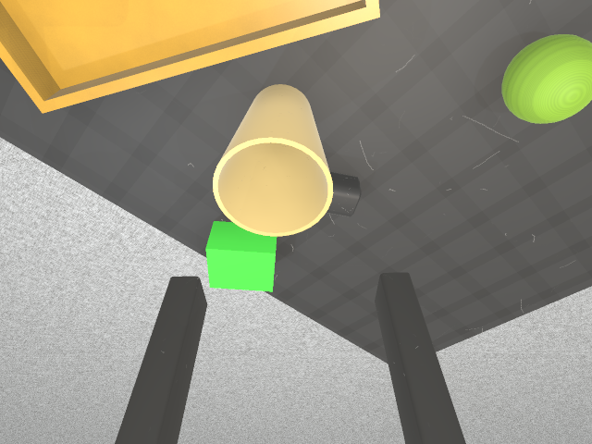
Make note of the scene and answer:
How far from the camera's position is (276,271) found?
0.42 m

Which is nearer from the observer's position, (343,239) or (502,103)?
(502,103)

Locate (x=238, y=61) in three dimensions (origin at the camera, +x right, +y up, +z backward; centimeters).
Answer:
(-4.3, 12.0, -26.7)

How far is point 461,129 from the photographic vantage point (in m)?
0.30

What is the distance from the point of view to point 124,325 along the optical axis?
6.260ft

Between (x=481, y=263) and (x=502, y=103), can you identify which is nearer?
(x=502, y=103)

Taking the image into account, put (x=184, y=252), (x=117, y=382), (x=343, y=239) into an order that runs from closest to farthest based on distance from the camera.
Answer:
(x=343, y=239) < (x=184, y=252) < (x=117, y=382)

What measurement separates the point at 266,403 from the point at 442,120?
2.63 meters

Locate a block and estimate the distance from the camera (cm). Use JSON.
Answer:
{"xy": [240, 258], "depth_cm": 34.4}

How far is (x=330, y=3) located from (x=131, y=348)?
223.9cm

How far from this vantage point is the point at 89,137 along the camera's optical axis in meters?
0.31

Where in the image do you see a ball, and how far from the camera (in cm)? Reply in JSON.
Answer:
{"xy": [549, 79], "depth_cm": 22.3}

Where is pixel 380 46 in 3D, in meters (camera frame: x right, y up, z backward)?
(0.061, 0.127, -0.259)

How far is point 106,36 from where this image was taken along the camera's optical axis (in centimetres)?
25.4

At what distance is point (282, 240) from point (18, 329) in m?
2.24

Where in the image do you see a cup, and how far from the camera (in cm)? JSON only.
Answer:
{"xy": [272, 171], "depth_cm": 27.4}

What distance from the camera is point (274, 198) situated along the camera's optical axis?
25.4cm

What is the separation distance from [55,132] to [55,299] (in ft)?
5.98

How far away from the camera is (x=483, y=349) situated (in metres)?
2.02

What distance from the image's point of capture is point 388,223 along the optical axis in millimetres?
367
